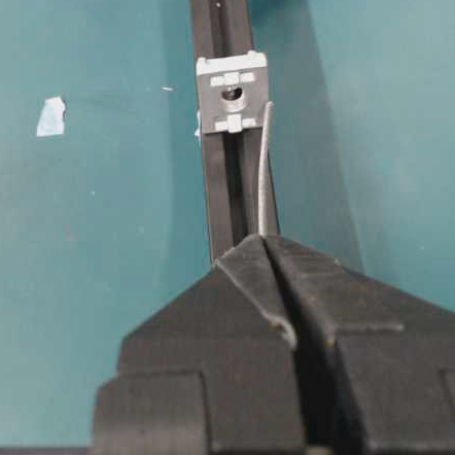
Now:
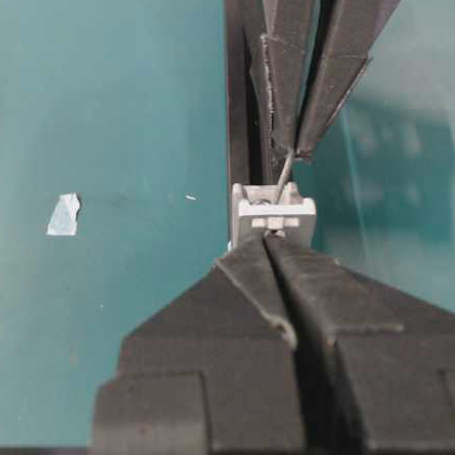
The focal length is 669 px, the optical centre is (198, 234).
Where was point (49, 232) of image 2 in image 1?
[39, 133]
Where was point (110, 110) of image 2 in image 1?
[85, 17]
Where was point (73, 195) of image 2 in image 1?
[58, 98]
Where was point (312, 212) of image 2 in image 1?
[265, 64]
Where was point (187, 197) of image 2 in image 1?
[163, 88]
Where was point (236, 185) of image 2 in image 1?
[200, 59]
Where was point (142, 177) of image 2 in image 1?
[121, 75]
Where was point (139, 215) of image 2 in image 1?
[120, 110]
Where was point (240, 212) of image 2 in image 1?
[198, 74]
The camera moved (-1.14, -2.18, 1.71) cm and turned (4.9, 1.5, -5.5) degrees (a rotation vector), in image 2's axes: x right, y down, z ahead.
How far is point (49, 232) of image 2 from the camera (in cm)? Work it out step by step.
In image 1: (39, 133)
Lens distortion: small
With the camera's turn undone = (39, 133) rotated by (-4.9, -1.5, 5.5) degrees = (30, 175)
Parallax in y = 175 - 232 = -57 px
Pixels from centre = 175 - 234 = -59 px
Depth = (focal length × move down - pixels from centre × move ahead) / parallax = (669 × (-2.18) - (-59) × 1.71) / (-57) = (-1458.42 - (-100.89)) / (-57) = -1357.53 / (-57) = 23.8 cm
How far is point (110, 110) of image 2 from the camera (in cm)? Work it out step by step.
In image 1: (85, 17)
Lens distortion: small
With the camera's turn undone = (85, 17) rotated by (-4.9, -1.5, 5.5) degrees = (88, 67)
Parallax in y = 67 - 110 = -43 px
Pixels from centre = 67 - 234 = -167 px
Depth = (focal length × move down - pixels from centre × move ahead) / parallax = (669 × (-2.18) - (-167) × 1.71) / (-43) = (-1458.42 - (-285.57)) / (-43) = -1172.85 / (-43) = 27.3 cm
